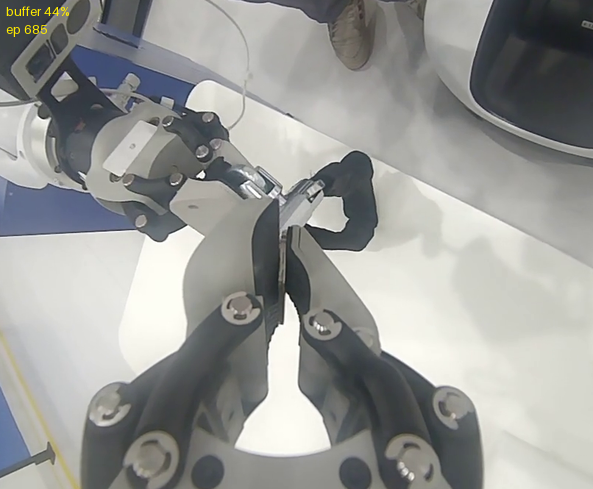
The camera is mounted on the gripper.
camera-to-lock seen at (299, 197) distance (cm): 18.2
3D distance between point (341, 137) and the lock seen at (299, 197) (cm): 100.2
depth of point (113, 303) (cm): 198.6
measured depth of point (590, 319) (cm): 30.2
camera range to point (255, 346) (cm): 8.5
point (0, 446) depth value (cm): 253.3
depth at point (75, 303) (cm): 228.3
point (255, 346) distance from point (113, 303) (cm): 219.3
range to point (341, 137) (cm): 112.2
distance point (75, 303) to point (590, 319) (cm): 265.6
